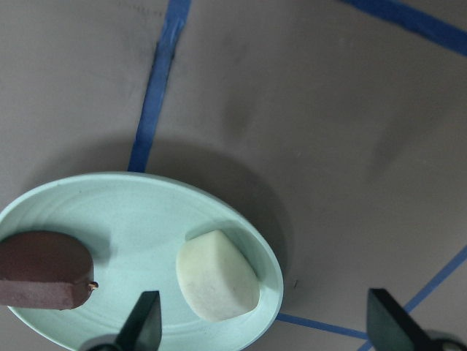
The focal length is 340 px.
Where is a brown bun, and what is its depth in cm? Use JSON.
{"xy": [44, 270], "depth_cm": 20.3}
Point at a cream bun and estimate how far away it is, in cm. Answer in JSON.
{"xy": [217, 276], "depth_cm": 21.3}
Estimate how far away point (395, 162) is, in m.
0.206
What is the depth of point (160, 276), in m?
0.256
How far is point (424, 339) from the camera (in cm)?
11.0
